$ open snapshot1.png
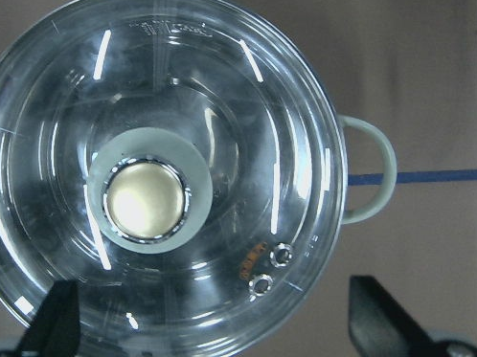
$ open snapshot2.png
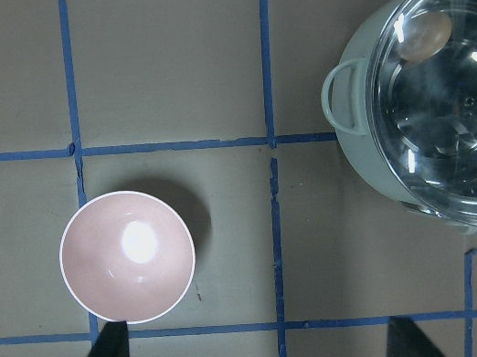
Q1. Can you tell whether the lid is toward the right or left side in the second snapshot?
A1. right

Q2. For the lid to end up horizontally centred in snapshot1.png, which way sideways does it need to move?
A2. right

